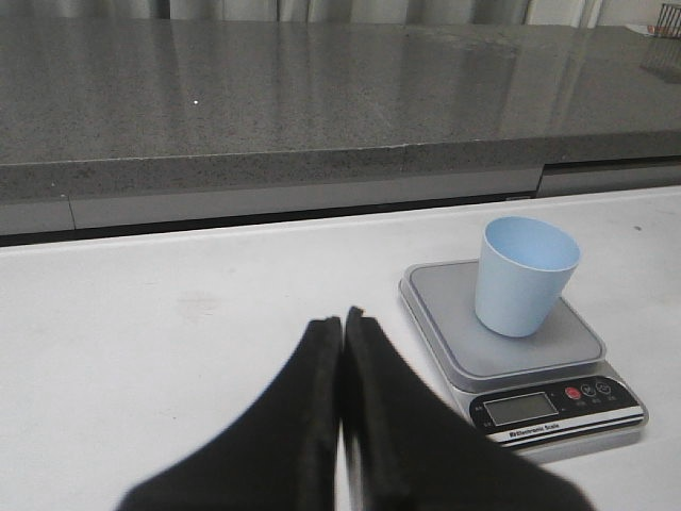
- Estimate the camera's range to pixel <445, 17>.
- Roughly 1.245 metres.
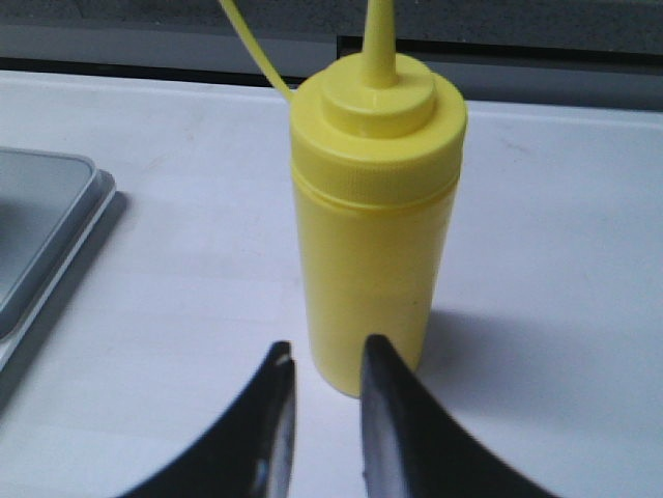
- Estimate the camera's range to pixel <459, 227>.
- Roughly 0.361 metres.
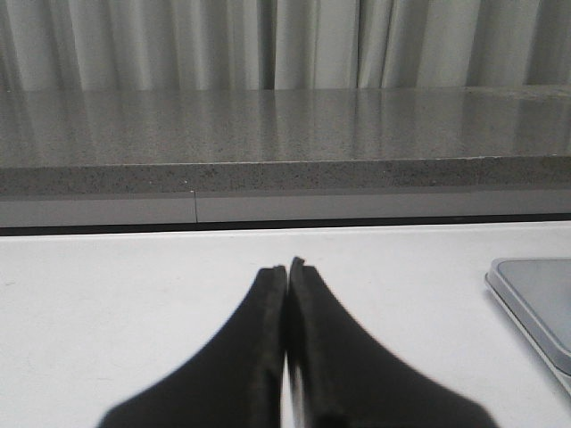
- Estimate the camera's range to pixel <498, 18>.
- Roughly 1.176 metres.
